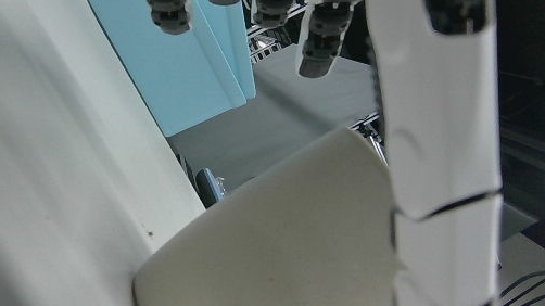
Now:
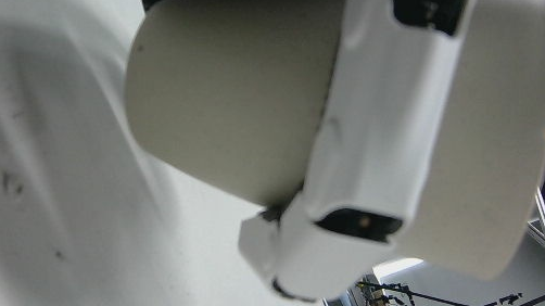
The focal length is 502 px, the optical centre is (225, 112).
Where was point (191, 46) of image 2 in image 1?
out of view
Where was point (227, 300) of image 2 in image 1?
out of view
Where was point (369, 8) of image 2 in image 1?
moved
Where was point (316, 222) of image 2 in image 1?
on the gripper
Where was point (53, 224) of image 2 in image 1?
out of view
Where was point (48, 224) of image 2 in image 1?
out of view
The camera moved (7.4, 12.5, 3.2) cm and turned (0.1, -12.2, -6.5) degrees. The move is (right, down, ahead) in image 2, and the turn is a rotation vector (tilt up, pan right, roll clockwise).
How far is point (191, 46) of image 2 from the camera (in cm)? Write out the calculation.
In image 1: out of view, so can't triangulate
Depth ≈ 11.7 cm
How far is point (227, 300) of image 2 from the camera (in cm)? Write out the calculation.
In image 1: out of view, so can't triangulate
Depth ≈ 25.5 cm
